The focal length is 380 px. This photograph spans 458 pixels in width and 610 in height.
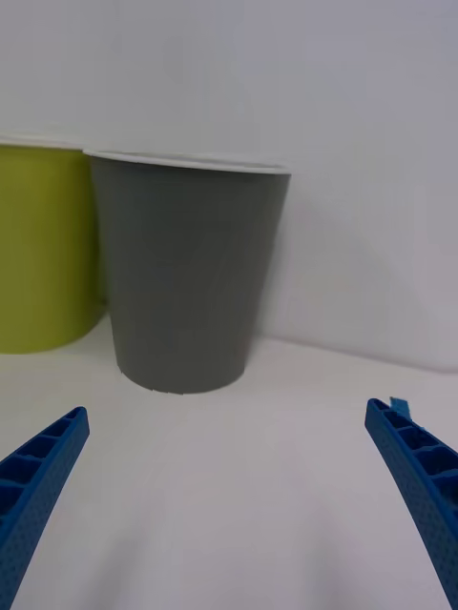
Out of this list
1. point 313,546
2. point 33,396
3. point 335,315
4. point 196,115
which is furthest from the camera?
point 335,315

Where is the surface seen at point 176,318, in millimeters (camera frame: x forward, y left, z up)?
(353, 46, -10)

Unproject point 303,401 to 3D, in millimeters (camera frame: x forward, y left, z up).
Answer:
(403, -85, -101)

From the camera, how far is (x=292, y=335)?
0.526 m

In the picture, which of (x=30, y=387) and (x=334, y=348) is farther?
(x=334, y=348)

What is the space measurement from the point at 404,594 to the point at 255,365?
26.7cm

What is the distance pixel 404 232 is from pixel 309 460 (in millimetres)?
284

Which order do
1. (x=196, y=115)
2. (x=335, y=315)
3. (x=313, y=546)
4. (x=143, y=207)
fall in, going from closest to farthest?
(x=313, y=546) < (x=143, y=207) < (x=196, y=115) < (x=335, y=315)

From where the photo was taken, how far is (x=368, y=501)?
29.0cm

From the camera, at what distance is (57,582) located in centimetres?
21.5

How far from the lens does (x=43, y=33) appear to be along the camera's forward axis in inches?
17.84

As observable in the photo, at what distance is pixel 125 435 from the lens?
33.1 centimetres

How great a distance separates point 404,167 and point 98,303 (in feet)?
1.396

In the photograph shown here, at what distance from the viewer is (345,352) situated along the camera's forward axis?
0.515 meters

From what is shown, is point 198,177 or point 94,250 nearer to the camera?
point 198,177

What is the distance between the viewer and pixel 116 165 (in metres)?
0.292

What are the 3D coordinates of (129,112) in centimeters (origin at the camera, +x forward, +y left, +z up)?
(46.1, 11.9, 24.2)

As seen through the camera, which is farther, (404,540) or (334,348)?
(334,348)

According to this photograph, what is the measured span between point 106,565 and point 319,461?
18.4 centimetres

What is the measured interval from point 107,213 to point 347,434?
304 millimetres

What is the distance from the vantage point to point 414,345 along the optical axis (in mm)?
489

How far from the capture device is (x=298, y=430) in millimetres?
359

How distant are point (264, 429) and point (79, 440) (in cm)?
25.0
